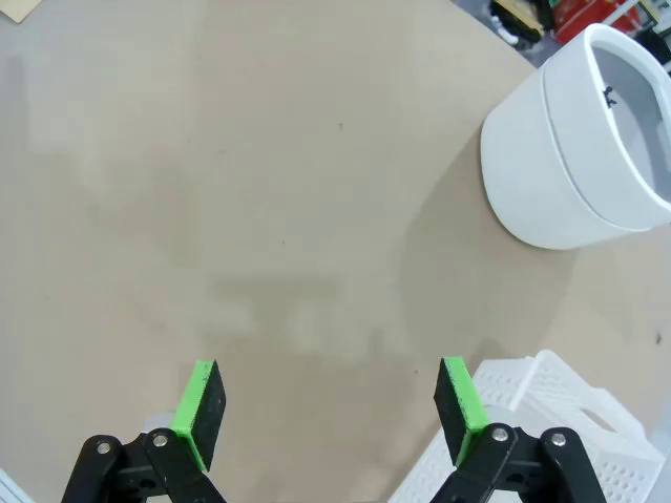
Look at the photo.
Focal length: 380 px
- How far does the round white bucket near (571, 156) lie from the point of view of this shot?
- 0.189 m
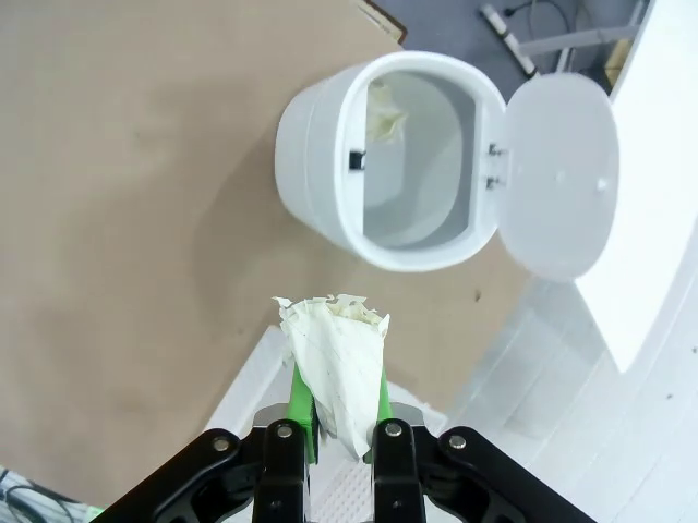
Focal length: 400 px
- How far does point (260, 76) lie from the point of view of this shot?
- 0.294 m
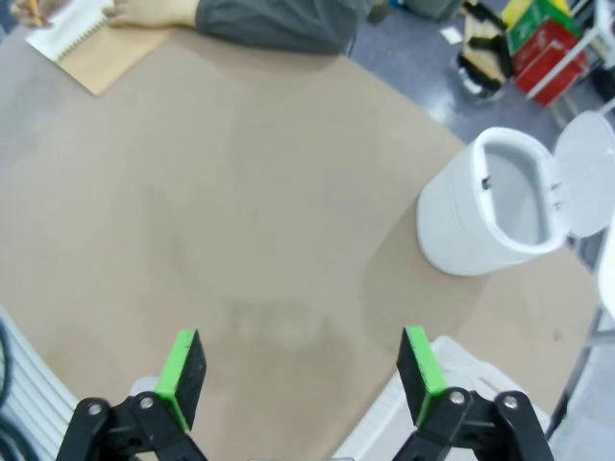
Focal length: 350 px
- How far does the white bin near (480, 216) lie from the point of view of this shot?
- 0.295 m
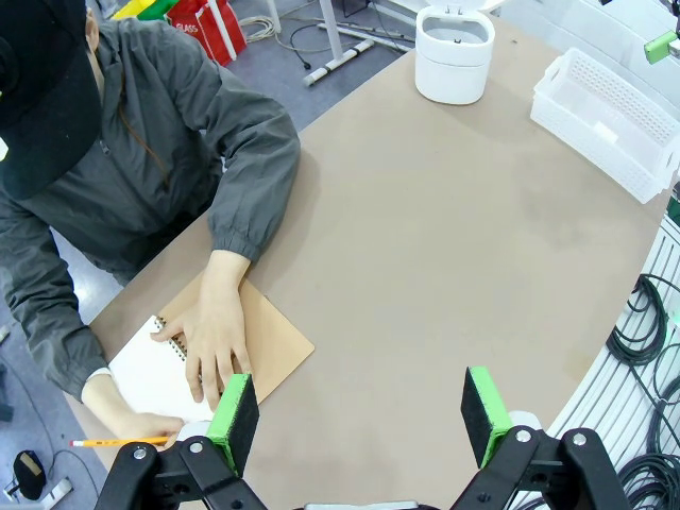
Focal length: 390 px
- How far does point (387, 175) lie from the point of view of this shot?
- 0.586 m
